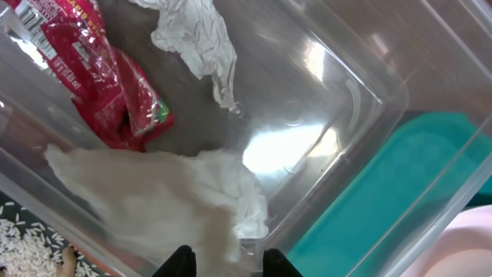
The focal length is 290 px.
Which direction, left or right, would you tug the red snack wrapper located at x=122, y=110 to get it nearer the middle of the image?

right

To measure how far the red snack wrapper located at x=122, y=110 is from the gripper, holding the tape's zero end at the gripper, which way would the tape run as seen from the camera, left or right?

left

